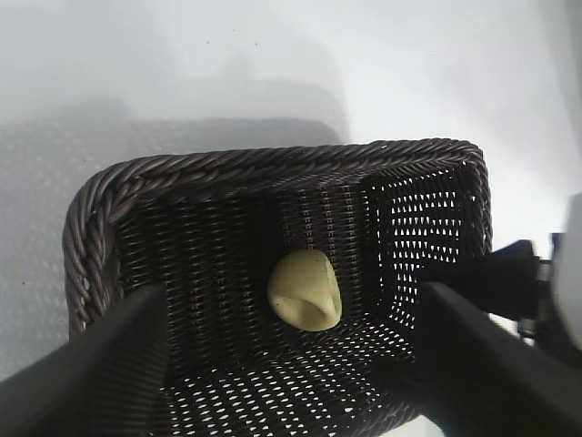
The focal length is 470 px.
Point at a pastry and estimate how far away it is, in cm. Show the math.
Position in the image: (305, 290)
Edge pixels: (292, 252), (313, 330)
Span in the image = √((313 - 292)² + (330 - 252)²) = 81 px
Actual span ≈ 6.0 cm
Distance from the camera = focal length · actual span / span in the image = 470 · 6.0 / 81 = 34.8 cm
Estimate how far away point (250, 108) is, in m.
0.352
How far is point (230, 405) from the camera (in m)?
0.307
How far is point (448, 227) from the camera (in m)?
0.359
